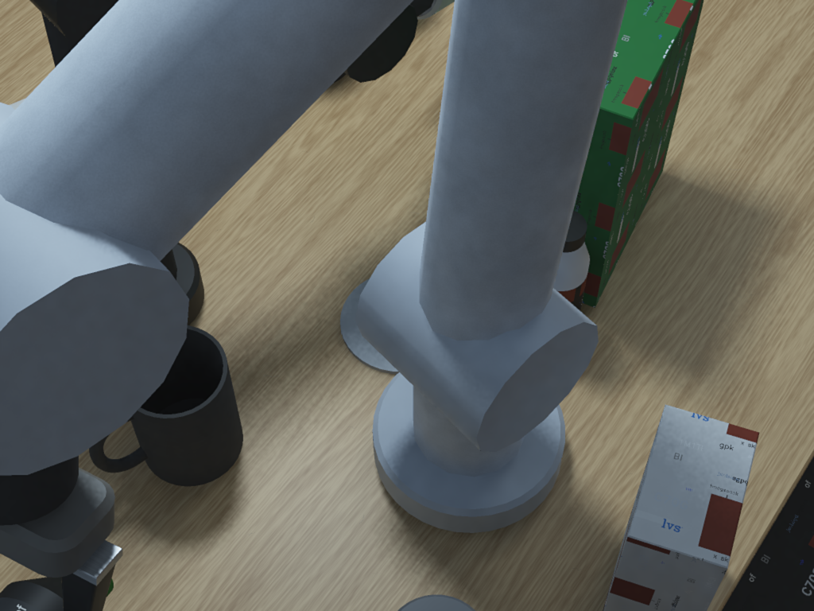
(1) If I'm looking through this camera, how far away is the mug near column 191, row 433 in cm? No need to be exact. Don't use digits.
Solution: Ninety-one centimetres.
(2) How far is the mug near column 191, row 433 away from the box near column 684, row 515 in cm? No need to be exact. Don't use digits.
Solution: Thirty-five centimetres.
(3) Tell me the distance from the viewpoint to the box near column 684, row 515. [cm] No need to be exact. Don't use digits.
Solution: Seventy-seven centimetres.
